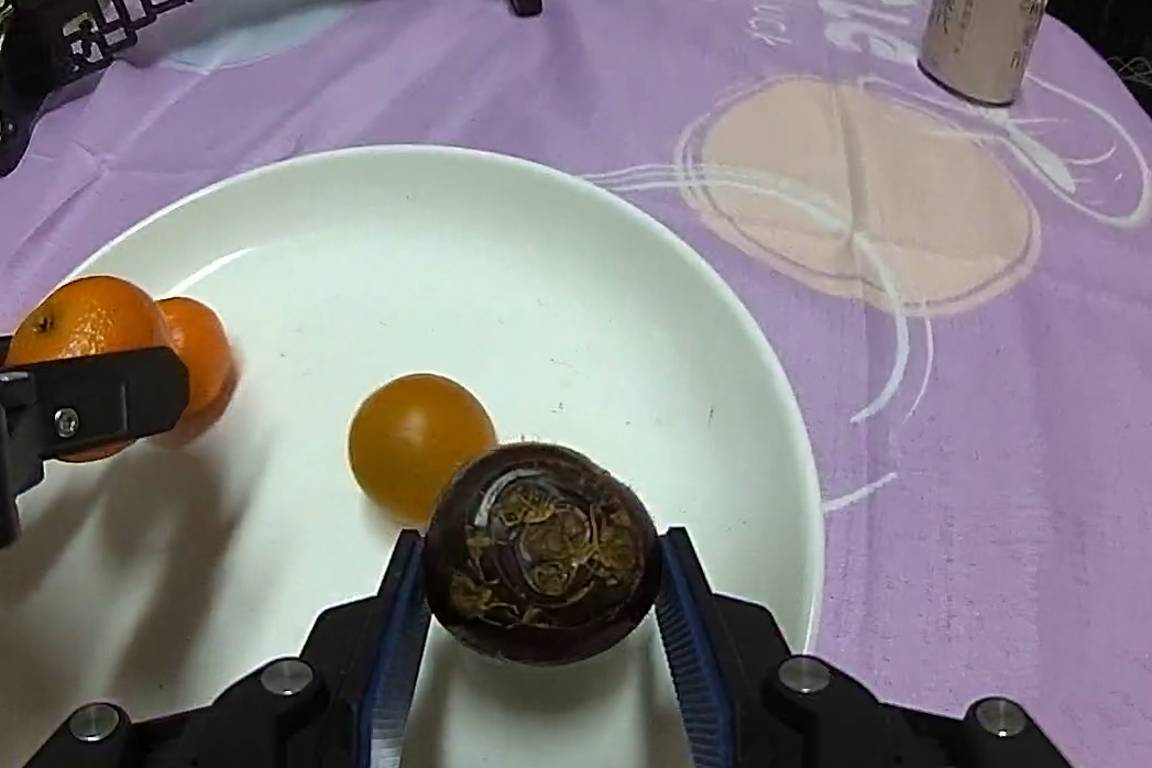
What's the straight distance from the pale drink can located at 986,15 over to the smooth orange-yellow fruit located at 419,440?
Straight line: 13.6 inches.
What's the dark purple-brown round fruit located at 540,551's width?
Somewhere near 1.5 inches.
Depth reading at the dark purple-brown round fruit located at 540,551?
It's about 4.1 inches away.
Tell me: the smooth orange-yellow fruit located at 419,440 or the pale drink can, which is nearer the camera?
The smooth orange-yellow fruit is closest.
